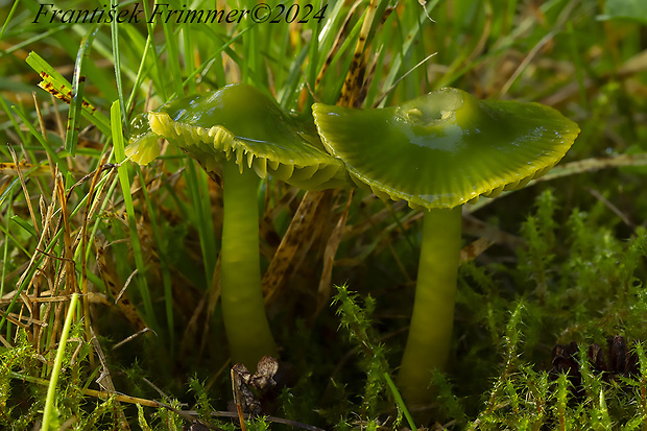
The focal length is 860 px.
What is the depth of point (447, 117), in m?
0.096
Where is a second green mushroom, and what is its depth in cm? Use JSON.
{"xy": [441, 182], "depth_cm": 9.1}
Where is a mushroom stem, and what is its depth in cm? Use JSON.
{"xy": [243, 269], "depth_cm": 10.1}
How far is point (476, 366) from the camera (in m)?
0.109
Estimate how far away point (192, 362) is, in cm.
11.1
